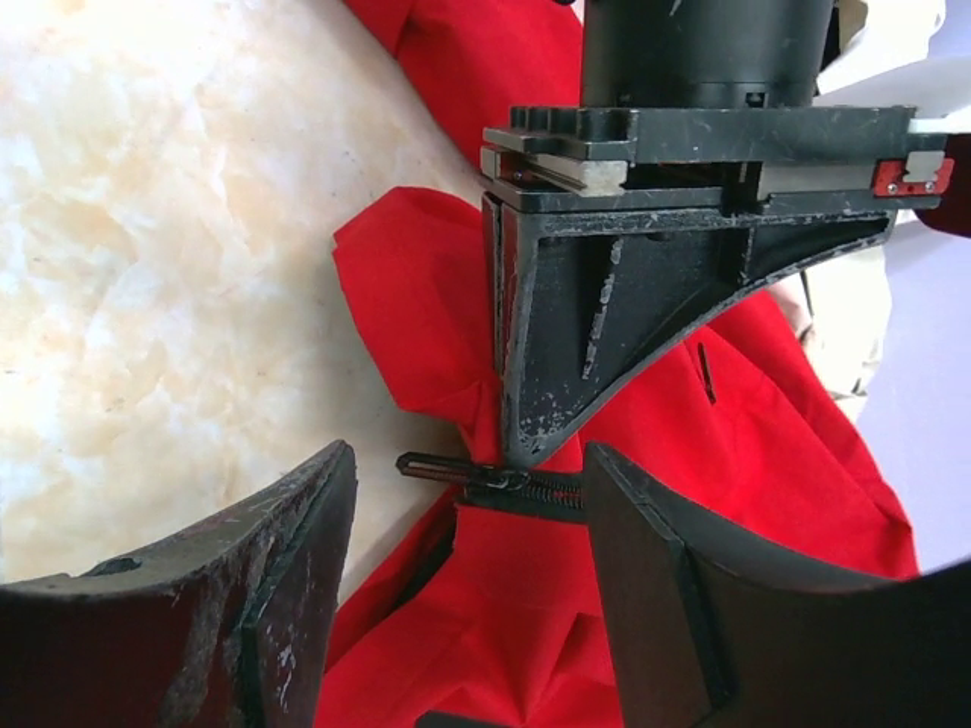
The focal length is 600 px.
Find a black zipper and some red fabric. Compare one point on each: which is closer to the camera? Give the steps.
Black zipper: at (540, 493), depth ≈ 18.1 cm
Red fabric: at (501, 643), depth ≈ 21.0 cm
Compare the depths: 18.1 < 21.0
Closer: black zipper
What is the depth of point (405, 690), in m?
0.193
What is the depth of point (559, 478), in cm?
18.4
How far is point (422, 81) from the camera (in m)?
0.280
